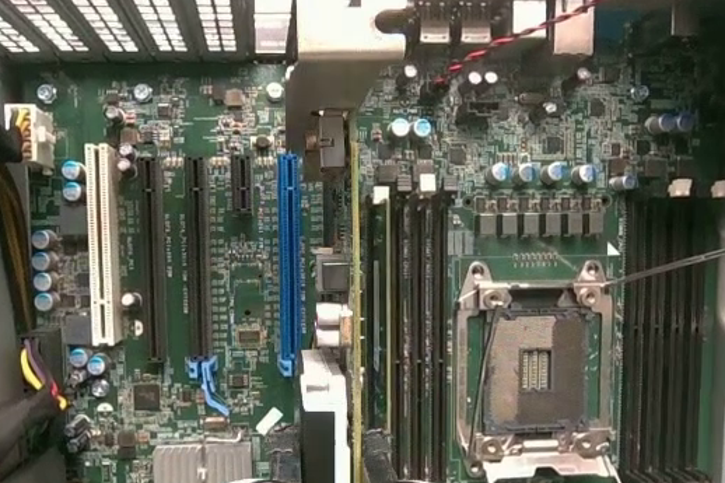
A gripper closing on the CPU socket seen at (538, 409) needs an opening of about 78 mm.
